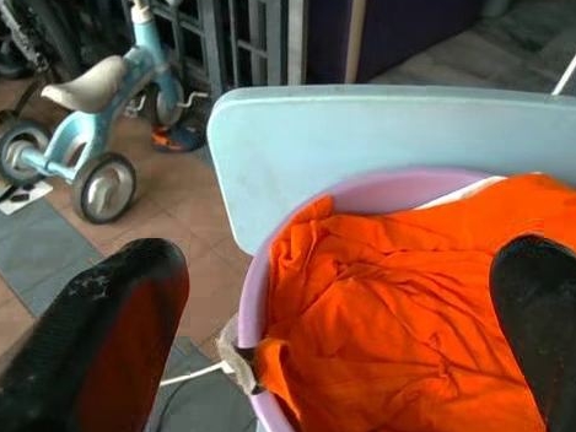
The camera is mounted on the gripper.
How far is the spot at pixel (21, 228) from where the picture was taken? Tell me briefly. Roughly 1.182 m.
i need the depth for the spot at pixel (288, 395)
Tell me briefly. 0.282 m.
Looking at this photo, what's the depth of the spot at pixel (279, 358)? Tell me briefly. It's about 0.293 m away.
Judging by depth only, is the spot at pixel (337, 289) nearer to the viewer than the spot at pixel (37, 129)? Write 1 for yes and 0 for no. 1
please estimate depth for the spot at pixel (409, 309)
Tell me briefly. Looks like 0.393 m.
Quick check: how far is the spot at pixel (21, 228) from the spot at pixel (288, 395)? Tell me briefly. It comes to 1.096 m.
